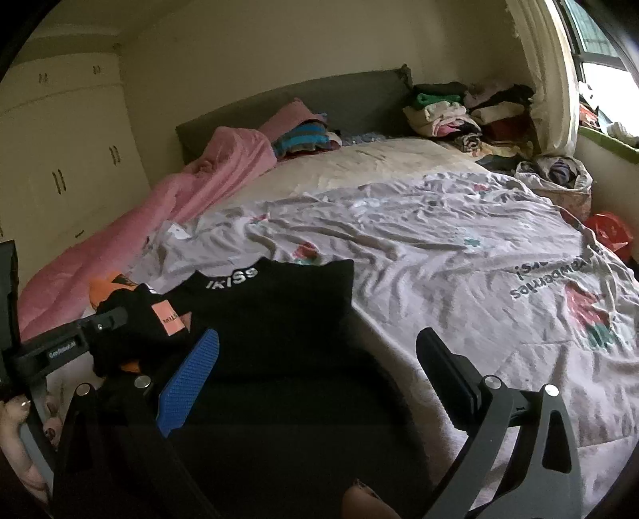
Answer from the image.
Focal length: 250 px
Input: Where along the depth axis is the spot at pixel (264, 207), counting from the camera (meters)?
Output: It's roughly 0.70 meters from the lens.
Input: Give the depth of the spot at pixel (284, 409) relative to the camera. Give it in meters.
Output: I'd say 0.19 meters.
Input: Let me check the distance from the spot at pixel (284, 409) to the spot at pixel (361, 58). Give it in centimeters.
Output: It's about 241 centimeters.
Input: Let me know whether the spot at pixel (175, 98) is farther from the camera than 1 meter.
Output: Yes
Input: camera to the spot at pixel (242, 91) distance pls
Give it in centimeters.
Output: Its depth is about 180 centimeters.
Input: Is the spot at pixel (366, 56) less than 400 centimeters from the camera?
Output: Yes
